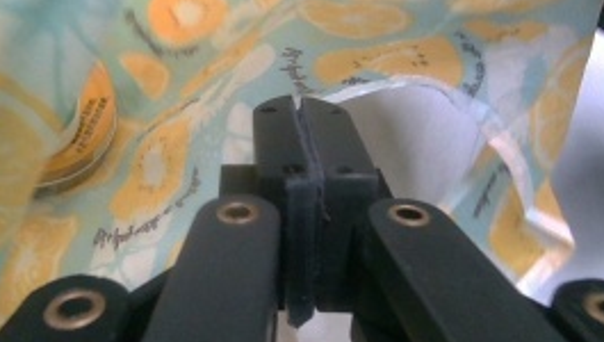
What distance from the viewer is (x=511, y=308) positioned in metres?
0.05

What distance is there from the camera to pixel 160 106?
245 mm

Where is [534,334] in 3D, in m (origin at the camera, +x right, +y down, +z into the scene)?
(0.023, 0.016, 0.050)

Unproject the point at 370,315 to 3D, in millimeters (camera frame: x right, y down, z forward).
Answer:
(11, 24, 81)

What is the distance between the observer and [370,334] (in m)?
0.08

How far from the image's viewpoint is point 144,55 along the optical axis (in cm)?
25.1

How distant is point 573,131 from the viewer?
344 millimetres

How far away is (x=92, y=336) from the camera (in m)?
0.05

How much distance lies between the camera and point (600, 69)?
38.7cm

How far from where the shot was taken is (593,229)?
12.17 inches

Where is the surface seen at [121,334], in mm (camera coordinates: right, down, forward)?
(-19, 17, 50)

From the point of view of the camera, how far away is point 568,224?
1.000ft
